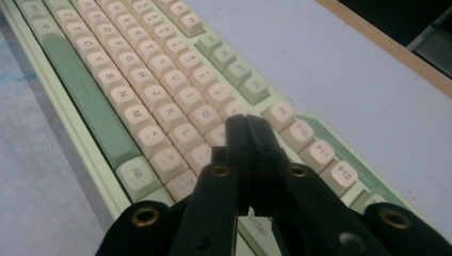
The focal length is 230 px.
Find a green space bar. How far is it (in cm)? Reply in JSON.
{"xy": [118, 146], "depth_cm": 13.5}
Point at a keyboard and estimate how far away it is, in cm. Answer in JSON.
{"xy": [148, 80], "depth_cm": 16.4}
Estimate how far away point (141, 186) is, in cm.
12.5
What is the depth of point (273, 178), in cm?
7.8
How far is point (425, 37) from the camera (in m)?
1.228
